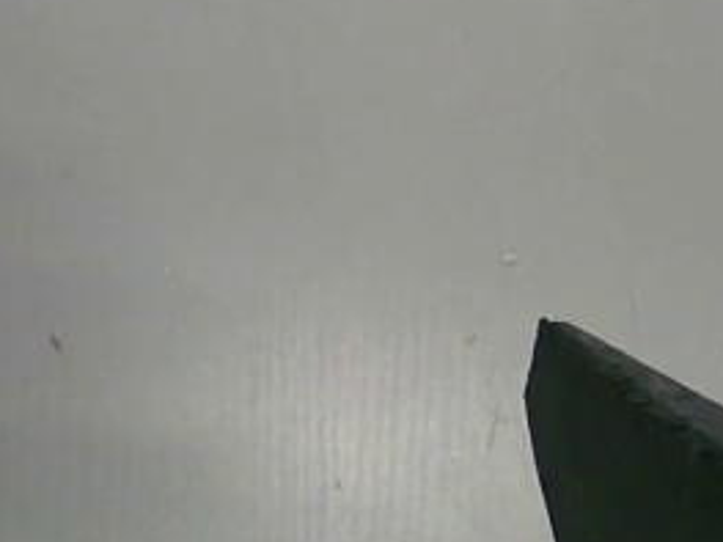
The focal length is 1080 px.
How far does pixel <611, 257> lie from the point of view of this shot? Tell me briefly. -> The scene depth at pixel <611, 257> is 34.1 centimeters.
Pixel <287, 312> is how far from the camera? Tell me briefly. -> Pixel <287, 312> sits 31.4 centimeters from the camera.
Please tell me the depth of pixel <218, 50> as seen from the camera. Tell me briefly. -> The z-distance from the camera to pixel <218, 50> is 31.4 centimeters.
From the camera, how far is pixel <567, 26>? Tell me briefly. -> The camera sees pixel <567, 26> at a depth of 34.3 centimeters.
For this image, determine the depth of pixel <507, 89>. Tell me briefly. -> The range from the camera to pixel <507, 89> is 33.6 centimeters.
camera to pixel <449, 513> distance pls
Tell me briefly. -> Along the camera's viewing axis, pixel <449, 513> is 32.2 centimeters out.
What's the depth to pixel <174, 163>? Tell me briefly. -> Pixel <174, 163> sits 30.8 centimeters from the camera.
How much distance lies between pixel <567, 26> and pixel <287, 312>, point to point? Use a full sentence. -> Pixel <287, 312> lies at a distance from pixel <567, 26> of about 12.6 centimeters.
